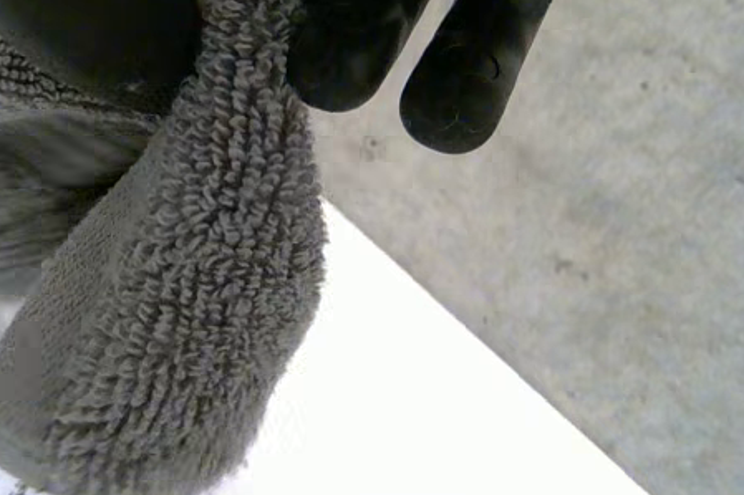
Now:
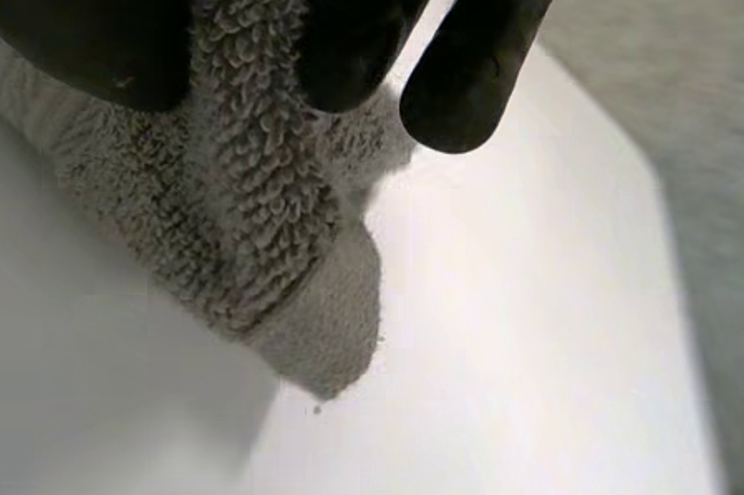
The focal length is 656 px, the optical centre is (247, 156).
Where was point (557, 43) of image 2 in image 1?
[580, 415]
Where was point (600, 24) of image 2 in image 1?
[620, 399]
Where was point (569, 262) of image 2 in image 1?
out of view
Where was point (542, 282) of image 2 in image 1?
out of view
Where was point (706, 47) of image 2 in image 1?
[735, 431]
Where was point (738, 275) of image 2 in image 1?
out of view
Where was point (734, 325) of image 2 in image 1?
out of view
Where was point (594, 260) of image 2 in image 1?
out of view
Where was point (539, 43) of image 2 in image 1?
[562, 414]
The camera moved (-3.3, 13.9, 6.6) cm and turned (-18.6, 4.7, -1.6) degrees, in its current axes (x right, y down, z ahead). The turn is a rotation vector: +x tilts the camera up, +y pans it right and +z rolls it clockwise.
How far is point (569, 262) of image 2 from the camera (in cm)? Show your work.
In image 1: out of view, so can't triangulate
Estimated depth ≈ 36.3 cm
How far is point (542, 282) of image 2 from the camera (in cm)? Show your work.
In image 1: out of view, so can't triangulate
Estimated depth ≈ 33.4 cm
